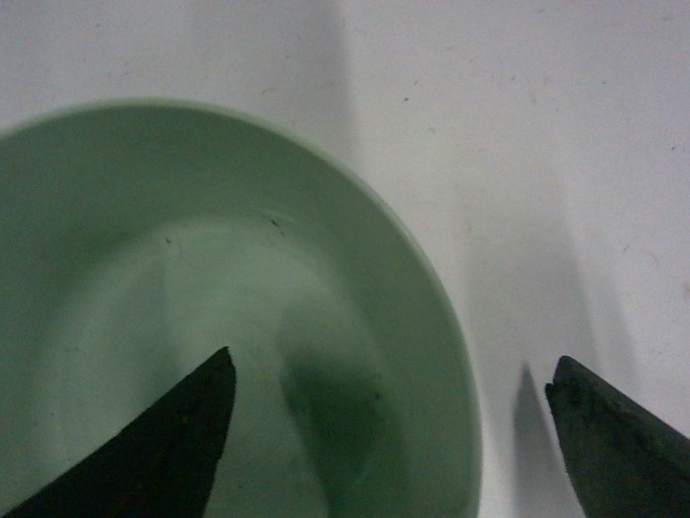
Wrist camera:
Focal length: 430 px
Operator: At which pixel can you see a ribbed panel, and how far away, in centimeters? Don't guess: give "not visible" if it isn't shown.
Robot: not visible
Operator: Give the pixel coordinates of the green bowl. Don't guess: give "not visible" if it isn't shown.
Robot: <238, 312>
